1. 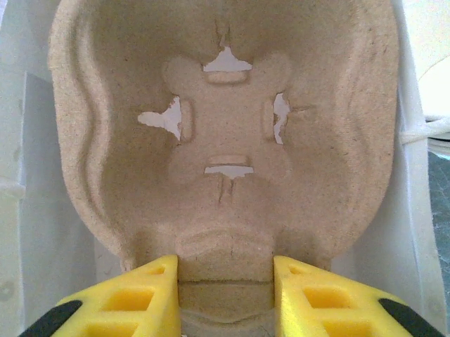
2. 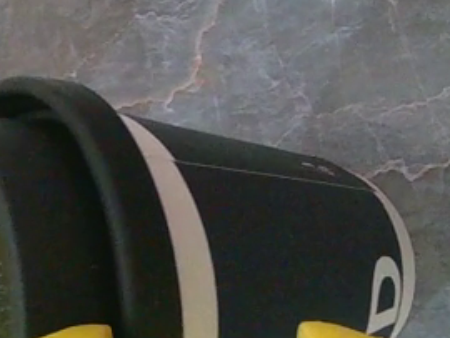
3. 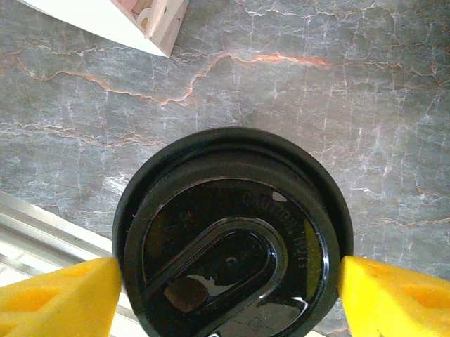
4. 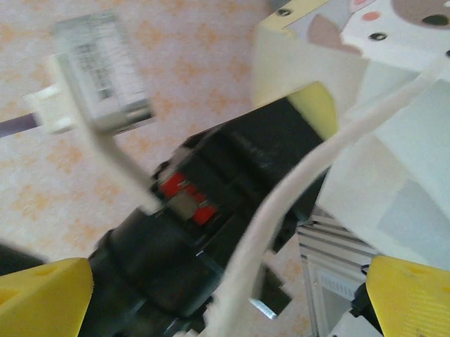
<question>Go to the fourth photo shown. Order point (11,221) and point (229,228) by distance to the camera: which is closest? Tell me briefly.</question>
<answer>The nearer one is point (229,228).</answer>
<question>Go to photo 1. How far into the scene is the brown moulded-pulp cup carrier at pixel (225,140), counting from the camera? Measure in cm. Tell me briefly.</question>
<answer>Its depth is about 12.1 cm.</answer>
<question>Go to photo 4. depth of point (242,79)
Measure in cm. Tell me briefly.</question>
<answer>Its depth is about 63.0 cm.</answer>
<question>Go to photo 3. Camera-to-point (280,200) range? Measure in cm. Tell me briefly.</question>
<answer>8.6 cm from the camera.</answer>
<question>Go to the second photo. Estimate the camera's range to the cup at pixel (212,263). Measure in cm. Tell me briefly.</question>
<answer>Maybe 10.9 cm.</answer>
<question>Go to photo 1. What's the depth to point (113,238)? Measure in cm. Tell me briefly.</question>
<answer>Roughly 8.8 cm from the viewpoint.</answer>
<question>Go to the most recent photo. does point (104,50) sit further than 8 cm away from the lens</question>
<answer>yes</answer>
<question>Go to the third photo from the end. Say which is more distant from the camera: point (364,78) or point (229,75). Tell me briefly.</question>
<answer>Probably point (229,75).</answer>
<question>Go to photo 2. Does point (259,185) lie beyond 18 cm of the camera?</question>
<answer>no</answer>
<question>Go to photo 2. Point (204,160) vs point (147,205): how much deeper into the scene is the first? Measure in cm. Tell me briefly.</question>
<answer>Point (204,160) is farther by 2.1 cm.</answer>
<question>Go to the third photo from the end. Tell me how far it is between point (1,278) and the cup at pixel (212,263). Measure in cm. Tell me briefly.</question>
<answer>Estimated: 3.3 cm.</answer>
